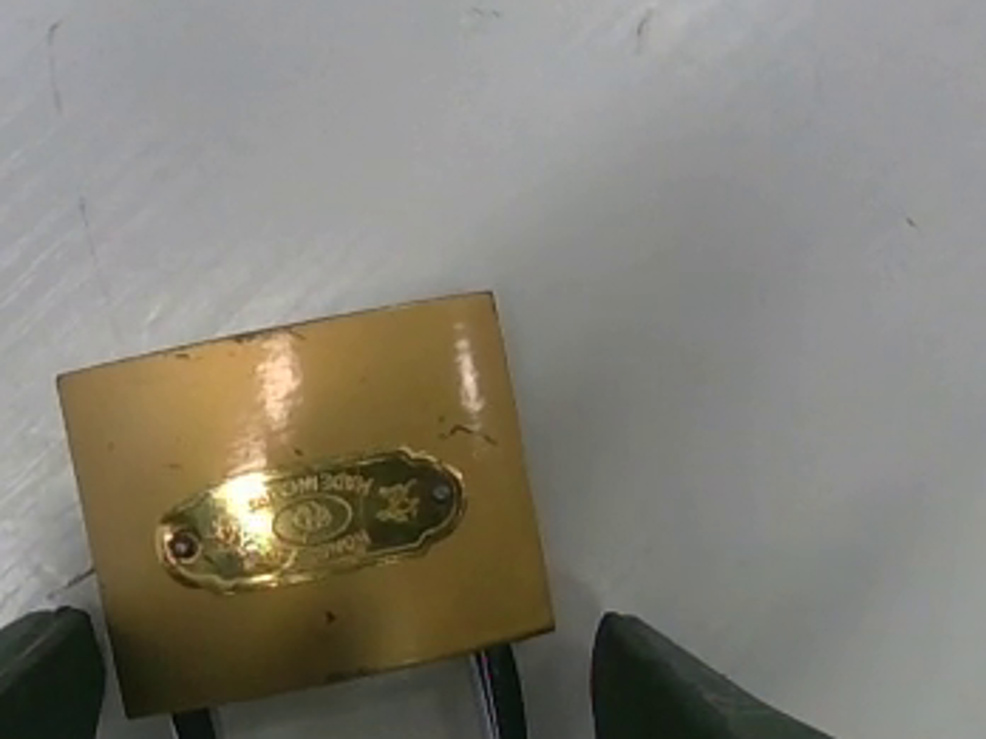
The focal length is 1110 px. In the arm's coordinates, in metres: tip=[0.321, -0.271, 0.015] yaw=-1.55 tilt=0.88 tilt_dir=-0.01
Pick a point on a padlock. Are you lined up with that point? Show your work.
Padlock: pixel (310, 496)
Going straight down, the gripper lands at: (341, 629)
Gap right in the image ~ -0.004 m
Gap up in the image ~ 0.017 m
Image right, in the arm's axes = (cos(yaw), sin(yaw)) = (cos(-1.55), sin(-1.55)) = (0.021, -1.000)
Image up, in the arm's axes = (-sin(yaw), cos(yaw)) = (1.000, 0.021)
Move = gap right * image right + gap up * image up = -0.004 * (0.021, -1.000) + 0.017 * (1.000, 0.021) = (0.017, 0.004) m
New position = tip + move = (0.321, -0.271) + (0.017, 0.004) = (0.338, -0.267) m
Length of the move = sqrt(0.017**2 + 0.004**2) = 0.017 m
Lined up (within 0.02 m)? 0.017 < 0.02, so yes
